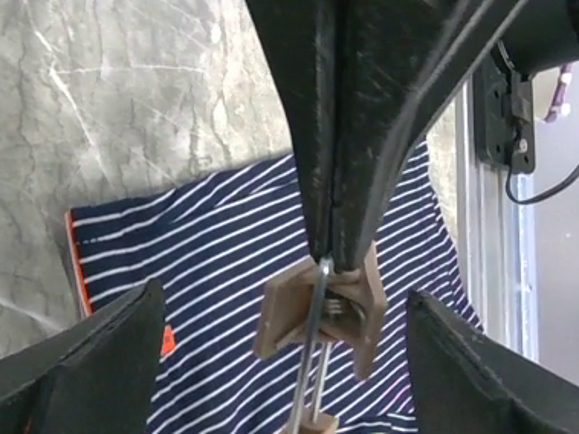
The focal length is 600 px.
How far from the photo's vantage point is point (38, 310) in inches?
8.52

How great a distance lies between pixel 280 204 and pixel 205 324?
70mm

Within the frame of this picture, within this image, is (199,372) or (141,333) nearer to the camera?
(141,333)

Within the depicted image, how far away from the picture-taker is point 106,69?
0.799 ft

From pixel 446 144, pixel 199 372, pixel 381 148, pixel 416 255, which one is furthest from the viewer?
pixel 446 144

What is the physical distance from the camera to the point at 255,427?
0.867 feet

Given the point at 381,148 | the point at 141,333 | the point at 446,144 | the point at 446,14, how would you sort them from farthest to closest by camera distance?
the point at 446,144, the point at 141,333, the point at 381,148, the point at 446,14

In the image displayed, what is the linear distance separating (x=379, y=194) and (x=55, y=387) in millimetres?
68

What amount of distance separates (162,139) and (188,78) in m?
0.03

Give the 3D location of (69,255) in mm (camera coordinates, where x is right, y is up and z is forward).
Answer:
(-82, -15, 226)

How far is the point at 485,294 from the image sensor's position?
40.4cm

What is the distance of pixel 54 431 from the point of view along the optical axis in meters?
0.09

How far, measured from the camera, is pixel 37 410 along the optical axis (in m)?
0.08

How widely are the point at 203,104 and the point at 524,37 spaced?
0.835 ft

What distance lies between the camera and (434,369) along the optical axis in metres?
0.11

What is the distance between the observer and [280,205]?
0.29 m

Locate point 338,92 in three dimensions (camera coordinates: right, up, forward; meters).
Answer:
(0.009, 0.022, 0.105)

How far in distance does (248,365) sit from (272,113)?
0.402ft

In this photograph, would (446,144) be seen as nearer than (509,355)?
No

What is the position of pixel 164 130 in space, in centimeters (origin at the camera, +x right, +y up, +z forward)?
(-5.3, 3.7, 25.8)

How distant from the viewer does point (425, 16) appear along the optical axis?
8.5cm
